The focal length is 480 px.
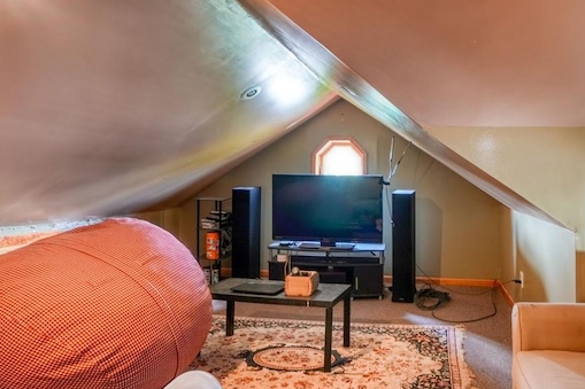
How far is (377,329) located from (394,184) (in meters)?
2.23

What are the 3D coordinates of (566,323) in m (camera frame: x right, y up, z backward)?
(1.25, -0.59, -2.20)

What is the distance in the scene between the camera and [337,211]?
506 cm

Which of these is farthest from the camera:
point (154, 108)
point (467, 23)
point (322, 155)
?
point (322, 155)

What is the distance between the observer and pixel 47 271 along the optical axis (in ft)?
6.73

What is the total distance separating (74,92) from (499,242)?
470 cm

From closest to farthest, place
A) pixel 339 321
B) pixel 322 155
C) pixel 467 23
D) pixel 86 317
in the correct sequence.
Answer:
pixel 467 23 → pixel 86 317 → pixel 339 321 → pixel 322 155

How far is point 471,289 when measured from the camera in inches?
208

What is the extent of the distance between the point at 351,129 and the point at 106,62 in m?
3.84

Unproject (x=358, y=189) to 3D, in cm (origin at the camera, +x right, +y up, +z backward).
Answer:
(68, 5, -500)

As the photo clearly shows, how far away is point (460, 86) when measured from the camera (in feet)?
6.85

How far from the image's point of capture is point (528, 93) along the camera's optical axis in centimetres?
206

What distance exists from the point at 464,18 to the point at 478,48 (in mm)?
230

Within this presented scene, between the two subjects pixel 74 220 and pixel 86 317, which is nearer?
pixel 86 317

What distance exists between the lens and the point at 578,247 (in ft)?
8.17

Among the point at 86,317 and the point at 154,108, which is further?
the point at 154,108

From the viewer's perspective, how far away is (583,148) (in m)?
2.43

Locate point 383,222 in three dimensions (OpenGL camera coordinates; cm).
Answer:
(104, -32, -551)

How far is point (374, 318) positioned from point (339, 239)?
1083 millimetres

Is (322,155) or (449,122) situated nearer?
(449,122)

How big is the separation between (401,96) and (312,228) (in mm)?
2964

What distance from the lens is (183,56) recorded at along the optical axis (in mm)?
2615

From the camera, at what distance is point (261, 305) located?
4.65 m
